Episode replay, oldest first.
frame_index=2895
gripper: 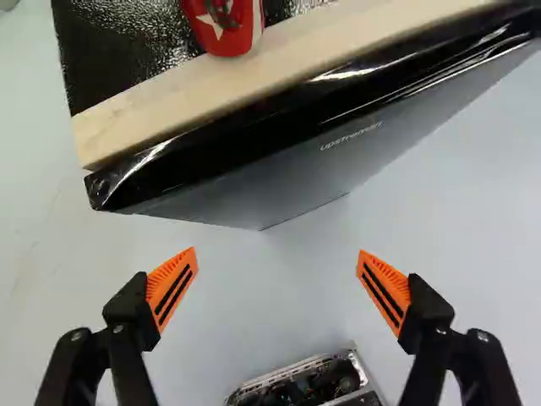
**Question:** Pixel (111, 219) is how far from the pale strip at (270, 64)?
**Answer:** 114.3 centimeters.

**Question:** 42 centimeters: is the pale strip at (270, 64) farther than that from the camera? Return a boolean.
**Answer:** False

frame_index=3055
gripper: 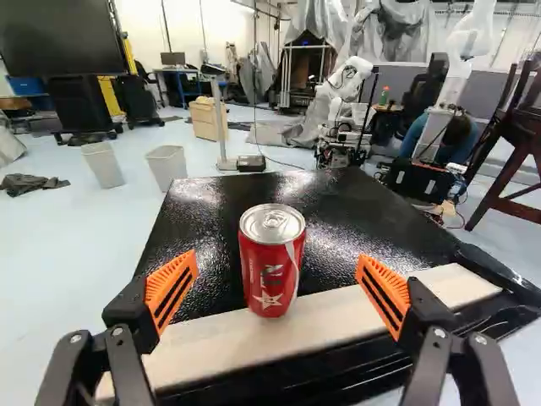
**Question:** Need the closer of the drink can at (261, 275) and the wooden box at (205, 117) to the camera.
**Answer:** The drink can.

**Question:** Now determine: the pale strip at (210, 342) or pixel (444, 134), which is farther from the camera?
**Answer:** Pixel (444, 134).

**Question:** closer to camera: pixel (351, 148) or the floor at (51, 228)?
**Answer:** The floor at (51, 228).

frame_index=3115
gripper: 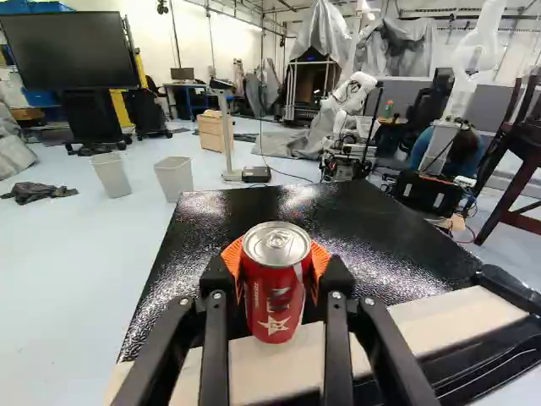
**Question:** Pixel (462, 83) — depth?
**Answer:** 102.6 centimeters.

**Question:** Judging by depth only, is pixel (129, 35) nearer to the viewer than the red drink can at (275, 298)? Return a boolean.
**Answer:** False

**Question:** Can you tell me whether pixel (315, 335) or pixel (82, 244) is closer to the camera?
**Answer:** Pixel (315, 335).

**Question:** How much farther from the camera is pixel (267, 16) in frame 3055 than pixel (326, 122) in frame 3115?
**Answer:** 448.0 centimeters.

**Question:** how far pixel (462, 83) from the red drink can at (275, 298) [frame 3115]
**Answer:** 149.6 centimeters.

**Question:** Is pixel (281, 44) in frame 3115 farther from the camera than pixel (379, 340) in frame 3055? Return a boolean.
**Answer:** True

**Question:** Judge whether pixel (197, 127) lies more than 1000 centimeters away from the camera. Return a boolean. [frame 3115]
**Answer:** False

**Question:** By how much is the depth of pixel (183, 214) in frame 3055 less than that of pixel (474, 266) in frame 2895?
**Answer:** 52.2 centimeters.

